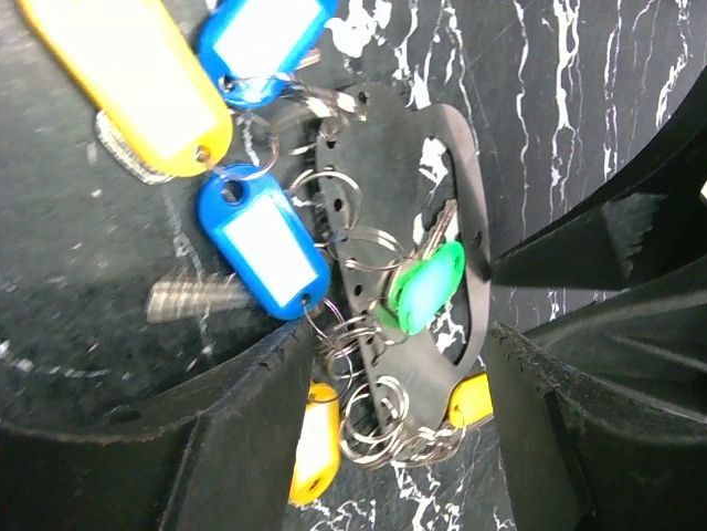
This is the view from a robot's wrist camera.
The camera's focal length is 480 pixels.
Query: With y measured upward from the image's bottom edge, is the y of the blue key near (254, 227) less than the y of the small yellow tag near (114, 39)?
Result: yes
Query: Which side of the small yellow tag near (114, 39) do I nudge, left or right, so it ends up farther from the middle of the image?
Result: right
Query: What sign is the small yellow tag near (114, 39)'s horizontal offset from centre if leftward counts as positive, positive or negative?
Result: positive
